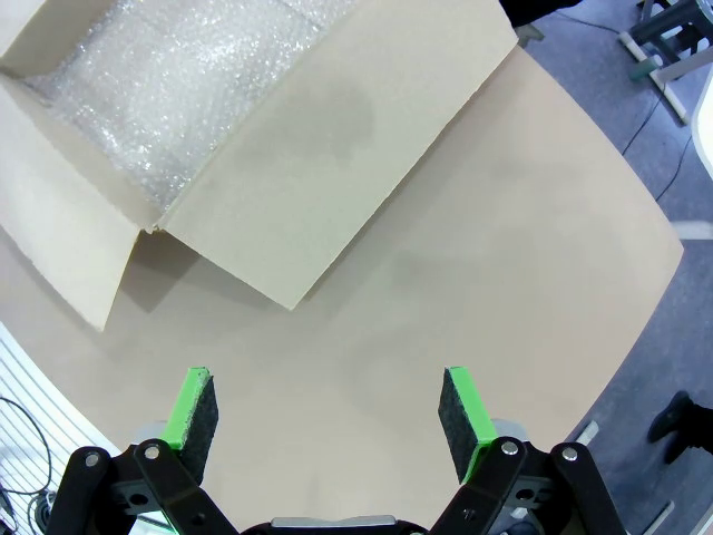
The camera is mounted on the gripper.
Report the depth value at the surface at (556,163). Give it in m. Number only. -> 0.367
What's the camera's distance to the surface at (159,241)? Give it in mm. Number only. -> 341
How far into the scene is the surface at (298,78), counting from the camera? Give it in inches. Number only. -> 10.0
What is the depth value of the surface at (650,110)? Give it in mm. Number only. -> 1306
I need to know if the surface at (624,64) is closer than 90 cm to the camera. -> no
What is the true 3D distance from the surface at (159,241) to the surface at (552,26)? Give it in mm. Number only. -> 1633
